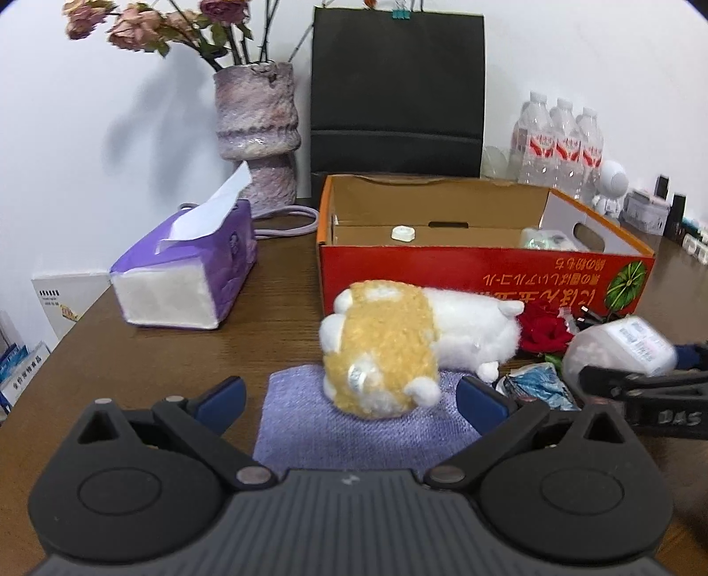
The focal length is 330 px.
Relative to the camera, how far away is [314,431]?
0.518 ft

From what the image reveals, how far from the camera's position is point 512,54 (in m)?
0.422

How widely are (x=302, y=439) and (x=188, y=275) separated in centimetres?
14.7

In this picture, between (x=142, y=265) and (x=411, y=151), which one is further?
(x=411, y=151)

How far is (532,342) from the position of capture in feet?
0.661

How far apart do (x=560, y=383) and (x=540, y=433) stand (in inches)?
4.74

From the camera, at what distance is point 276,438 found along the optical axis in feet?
0.506

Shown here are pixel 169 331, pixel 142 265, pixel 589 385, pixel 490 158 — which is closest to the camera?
pixel 589 385

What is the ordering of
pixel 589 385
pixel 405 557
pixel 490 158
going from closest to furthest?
1. pixel 405 557
2. pixel 589 385
3. pixel 490 158

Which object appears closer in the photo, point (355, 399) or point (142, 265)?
point (355, 399)

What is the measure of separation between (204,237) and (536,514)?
0.248 metres

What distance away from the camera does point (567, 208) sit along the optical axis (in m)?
0.369

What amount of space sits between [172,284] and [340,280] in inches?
5.05

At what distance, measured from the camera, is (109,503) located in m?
0.040

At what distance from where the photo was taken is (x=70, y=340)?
0.777 feet

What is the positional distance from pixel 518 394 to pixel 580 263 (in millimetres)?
131

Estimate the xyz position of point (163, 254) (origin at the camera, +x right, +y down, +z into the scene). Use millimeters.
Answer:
(-144, -33, 223)

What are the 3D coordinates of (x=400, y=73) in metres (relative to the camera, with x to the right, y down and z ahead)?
(0.069, -0.313, 0.382)

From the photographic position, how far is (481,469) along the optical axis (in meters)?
0.060

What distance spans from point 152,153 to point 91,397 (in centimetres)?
54.7

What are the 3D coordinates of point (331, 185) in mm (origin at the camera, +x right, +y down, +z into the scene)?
(-23, -130, 370)

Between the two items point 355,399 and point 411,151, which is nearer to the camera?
point 355,399

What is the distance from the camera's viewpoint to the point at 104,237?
62.9 cm
